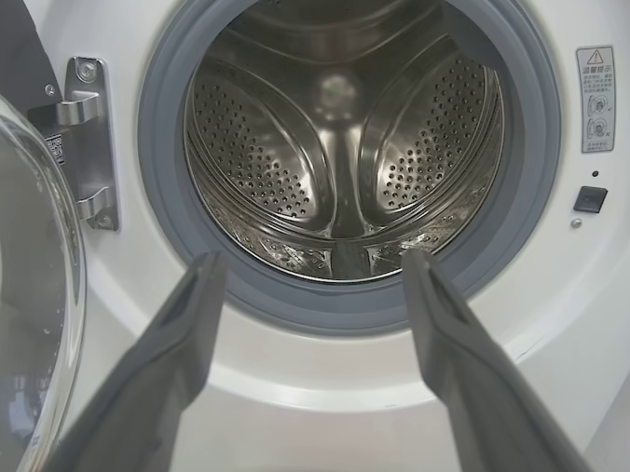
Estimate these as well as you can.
### I need to know: is the surface at (465,248) nearer the camera than the surface at (530,424) is? Answer in JSON.
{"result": false}

### Tell me how far into the scene the surface at (136,315) sits, measured from the camera. Give it in cm. Answer in JSON.
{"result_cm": 41.9}

### I need to know which is nearer the camera, the surface at (147,57) or the surface at (482,389). Answer in JSON.
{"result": "surface at (482,389)"}

### I want to know how far the surface at (562,25) is from the camera. Give it in cm. Answer in JSON.
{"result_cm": 30.2}

### distance camera the surface at (162,48)
Give it in cm. Answer in JSON.
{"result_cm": 31.0}

### How far do you reckon the surface at (162,48) is from the surface at (530,424), in cm? Answer in JSON.
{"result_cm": 32.2}

